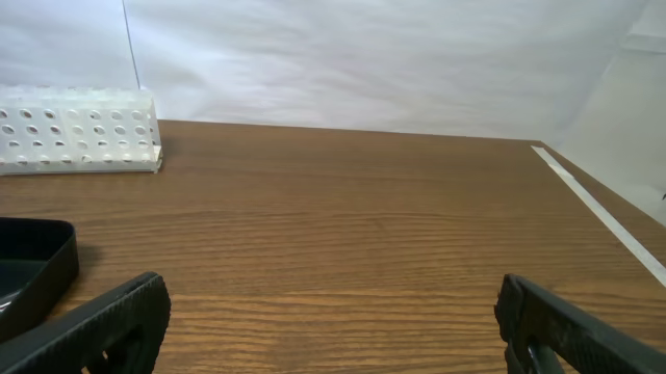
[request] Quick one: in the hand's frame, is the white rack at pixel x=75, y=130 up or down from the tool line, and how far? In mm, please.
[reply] Down: 51mm
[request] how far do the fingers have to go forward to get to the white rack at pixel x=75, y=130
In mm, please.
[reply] 301mm
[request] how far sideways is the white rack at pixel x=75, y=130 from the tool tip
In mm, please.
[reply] Left: 304mm
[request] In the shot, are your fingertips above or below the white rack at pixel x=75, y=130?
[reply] Below
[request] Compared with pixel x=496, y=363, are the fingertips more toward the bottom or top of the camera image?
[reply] Top
